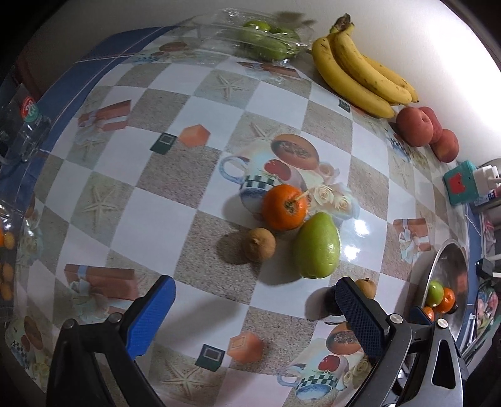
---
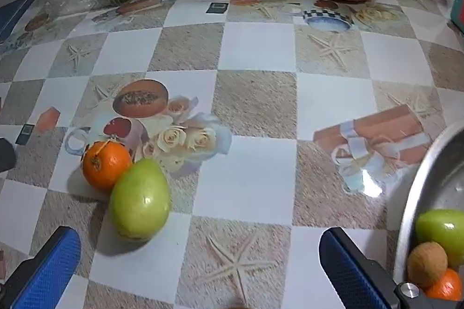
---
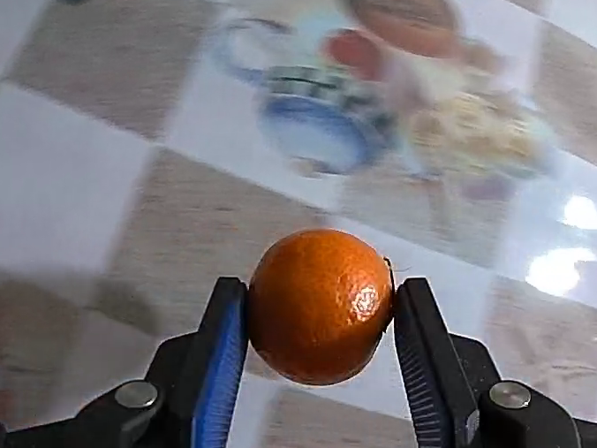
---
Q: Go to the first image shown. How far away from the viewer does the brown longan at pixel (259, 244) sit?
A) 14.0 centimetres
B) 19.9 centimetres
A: A
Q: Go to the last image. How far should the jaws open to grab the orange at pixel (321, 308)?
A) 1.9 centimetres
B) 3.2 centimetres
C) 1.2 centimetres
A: B
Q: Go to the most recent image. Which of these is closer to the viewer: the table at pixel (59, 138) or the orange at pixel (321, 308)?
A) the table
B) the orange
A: B
